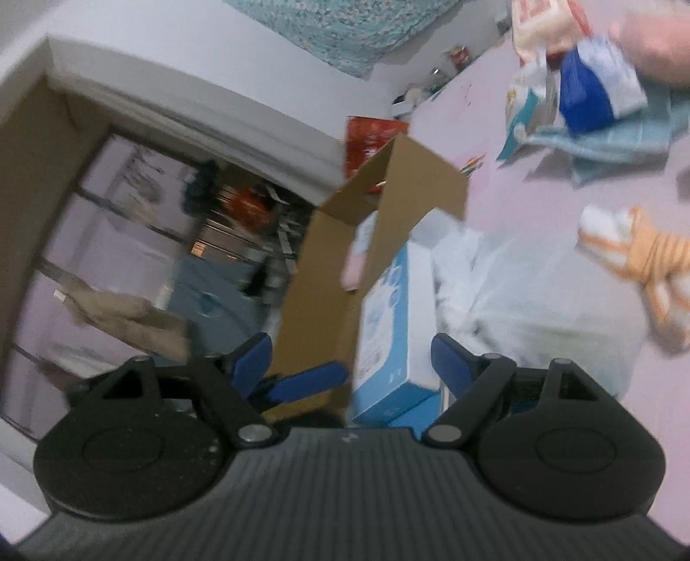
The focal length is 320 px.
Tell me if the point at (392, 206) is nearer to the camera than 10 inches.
No

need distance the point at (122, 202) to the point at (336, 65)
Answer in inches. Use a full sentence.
distance from the point at (122, 202) to the point at (336, 65) is roughly 91.9 inches

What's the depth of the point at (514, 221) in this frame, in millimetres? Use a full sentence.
The point at (514, 221) appears at a camera distance of 314 millimetres.

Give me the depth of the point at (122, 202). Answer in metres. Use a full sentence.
The point at (122, 202) lies at roughly 2.518 metres from the camera.

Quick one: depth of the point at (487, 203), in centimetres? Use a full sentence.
Relative to the camera, the point at (487, 203) sits at a depth of 36.2 centimetres.

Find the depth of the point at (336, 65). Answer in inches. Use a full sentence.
From the lens, the point at (336, 65) is about 68.2 inches away.

